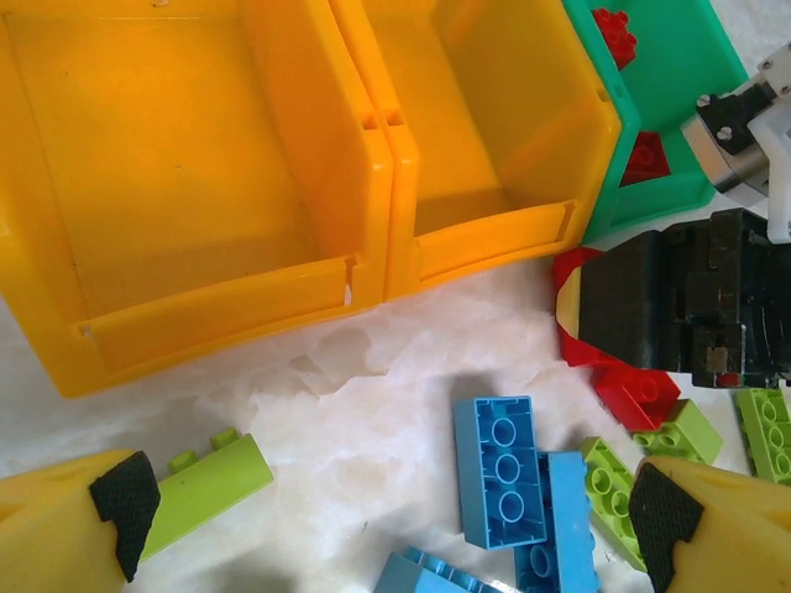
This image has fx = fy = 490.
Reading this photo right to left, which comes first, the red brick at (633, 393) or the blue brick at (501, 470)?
The red brick.
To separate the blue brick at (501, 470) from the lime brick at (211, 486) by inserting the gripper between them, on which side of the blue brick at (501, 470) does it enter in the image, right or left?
Left.
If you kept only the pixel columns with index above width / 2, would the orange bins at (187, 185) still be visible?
No.
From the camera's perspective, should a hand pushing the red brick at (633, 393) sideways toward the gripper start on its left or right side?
Right.
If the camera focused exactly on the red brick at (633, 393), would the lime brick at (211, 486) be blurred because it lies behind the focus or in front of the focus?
In front of the focus.
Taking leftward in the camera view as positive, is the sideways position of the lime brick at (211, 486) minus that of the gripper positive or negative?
Positive.
